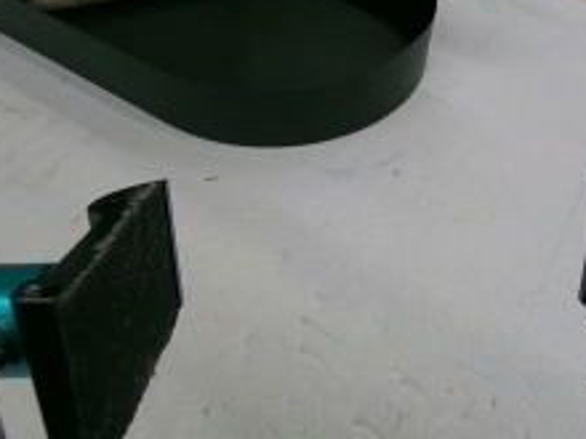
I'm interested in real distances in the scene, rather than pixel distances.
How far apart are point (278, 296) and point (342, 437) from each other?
0.054 meters

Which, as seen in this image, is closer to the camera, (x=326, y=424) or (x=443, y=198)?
(x=326, y=424)

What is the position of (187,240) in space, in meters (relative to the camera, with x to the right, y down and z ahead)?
(-0.038, 0.008, 0.216)

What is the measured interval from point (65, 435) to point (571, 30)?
0.320m

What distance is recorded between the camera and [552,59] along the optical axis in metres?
0.288

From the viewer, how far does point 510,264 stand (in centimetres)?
20.5

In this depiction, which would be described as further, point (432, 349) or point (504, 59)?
point (504, 59)

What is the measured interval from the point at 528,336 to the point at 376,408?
5.7 centimetres

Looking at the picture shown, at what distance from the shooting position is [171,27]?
1.020 ft

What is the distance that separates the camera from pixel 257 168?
24.1 centimetres

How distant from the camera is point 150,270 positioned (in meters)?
0.100

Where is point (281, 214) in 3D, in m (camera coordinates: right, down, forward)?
(-0.004, -0.002, 0.224)

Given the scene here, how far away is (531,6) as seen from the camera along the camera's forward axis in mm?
323

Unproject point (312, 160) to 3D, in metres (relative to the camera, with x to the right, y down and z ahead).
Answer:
(0.009, -0.024, 0.243)

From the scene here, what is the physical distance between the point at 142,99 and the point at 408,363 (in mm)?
162

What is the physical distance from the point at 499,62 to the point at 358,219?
13.0 cm

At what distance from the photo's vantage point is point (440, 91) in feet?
0.894

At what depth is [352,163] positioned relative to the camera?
24.2cm

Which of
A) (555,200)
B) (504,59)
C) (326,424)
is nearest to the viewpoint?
(326,424)

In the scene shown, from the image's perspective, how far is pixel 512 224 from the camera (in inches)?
8.53

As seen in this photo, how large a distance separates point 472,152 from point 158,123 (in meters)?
0.137

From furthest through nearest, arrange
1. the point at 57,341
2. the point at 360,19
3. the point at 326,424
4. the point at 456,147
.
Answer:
the point at 360,19 > the point at 456,147 > the point at 326,424 > the point at 57,341

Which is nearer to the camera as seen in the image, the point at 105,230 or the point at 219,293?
the point at 105,230
